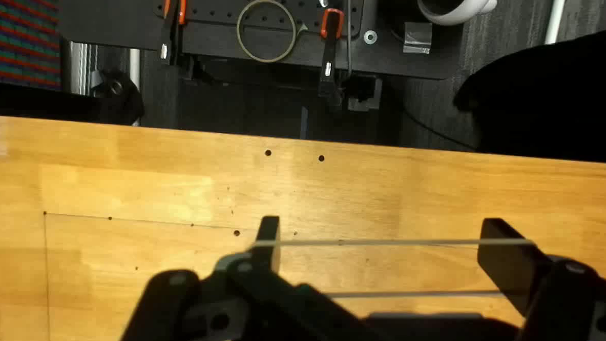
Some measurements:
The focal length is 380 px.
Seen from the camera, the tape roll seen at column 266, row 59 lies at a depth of 21.8 in.
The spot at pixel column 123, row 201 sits 22.8 in from the camera.
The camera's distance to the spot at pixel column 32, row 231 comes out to 23.4 in.
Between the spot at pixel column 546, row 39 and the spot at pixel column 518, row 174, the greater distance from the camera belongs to the spot at pixel column 546, row 39.
